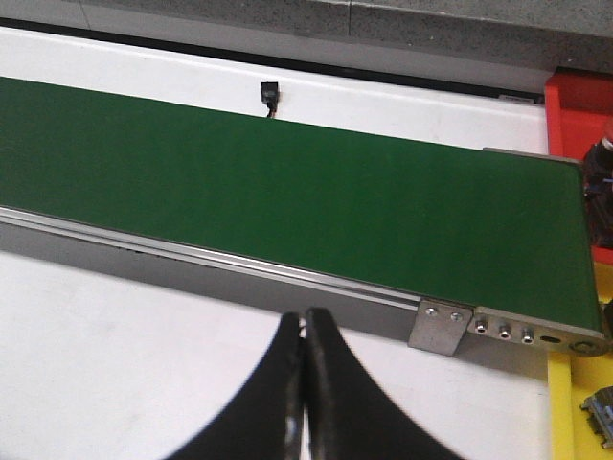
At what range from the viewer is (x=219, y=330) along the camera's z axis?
1.225ft

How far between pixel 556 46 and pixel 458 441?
382 mm

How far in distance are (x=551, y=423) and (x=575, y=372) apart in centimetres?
5.8

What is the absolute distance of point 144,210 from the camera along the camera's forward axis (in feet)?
1.181

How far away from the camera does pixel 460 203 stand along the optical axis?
35.5cm

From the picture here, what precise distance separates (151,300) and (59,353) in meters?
0.076

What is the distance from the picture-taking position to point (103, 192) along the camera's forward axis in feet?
1.225

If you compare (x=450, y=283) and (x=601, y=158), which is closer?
(x=450, y=283)

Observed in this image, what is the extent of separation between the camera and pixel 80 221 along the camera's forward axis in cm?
35.6

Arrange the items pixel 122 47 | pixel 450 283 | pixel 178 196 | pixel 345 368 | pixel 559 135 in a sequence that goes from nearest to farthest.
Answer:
1. pixel 345 368
2. pixel 450 283
3. pixel 178 196
4. pixel 559 135
5. pixel 122 47

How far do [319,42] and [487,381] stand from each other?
1.330 ft

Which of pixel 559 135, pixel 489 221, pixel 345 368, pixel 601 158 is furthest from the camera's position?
pixel 559 135

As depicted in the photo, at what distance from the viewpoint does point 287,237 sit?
34.1 centimetres

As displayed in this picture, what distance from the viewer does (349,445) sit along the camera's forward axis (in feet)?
0.206

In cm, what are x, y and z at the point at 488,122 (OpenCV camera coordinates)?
(20.1, -10.5, 51.7)

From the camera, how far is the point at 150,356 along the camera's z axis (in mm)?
362

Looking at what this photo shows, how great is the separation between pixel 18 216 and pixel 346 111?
0.338m

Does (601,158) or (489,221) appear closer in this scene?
(489,221)

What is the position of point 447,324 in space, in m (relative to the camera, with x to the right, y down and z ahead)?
(0.097, 0.071, 0.318)

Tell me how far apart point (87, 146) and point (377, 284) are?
27.4cm

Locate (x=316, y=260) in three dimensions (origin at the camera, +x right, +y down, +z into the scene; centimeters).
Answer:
(0.9, 2.9, 32.8)

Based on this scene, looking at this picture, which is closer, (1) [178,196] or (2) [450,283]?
(2) [450,283]

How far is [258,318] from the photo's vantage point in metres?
0.378
